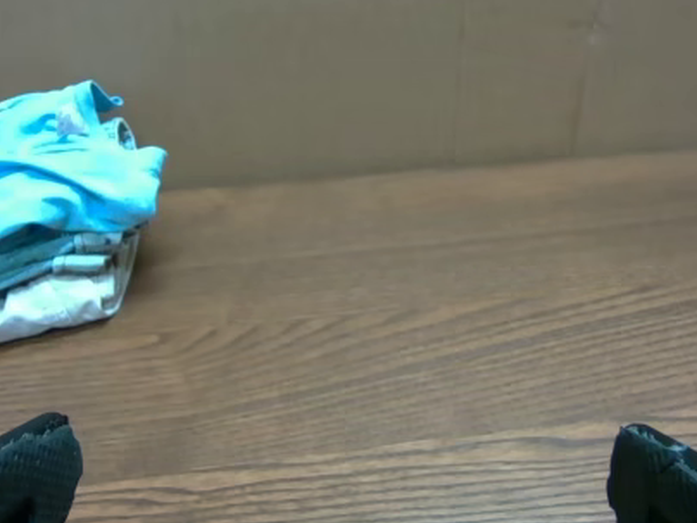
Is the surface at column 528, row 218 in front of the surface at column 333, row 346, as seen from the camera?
No
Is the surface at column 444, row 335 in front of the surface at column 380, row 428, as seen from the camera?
No
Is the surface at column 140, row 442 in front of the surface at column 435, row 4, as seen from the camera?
Yes
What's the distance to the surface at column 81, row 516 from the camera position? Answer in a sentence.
From the look of it, the surface at column 81, row 516 is 27.6 centimeters from the camera.
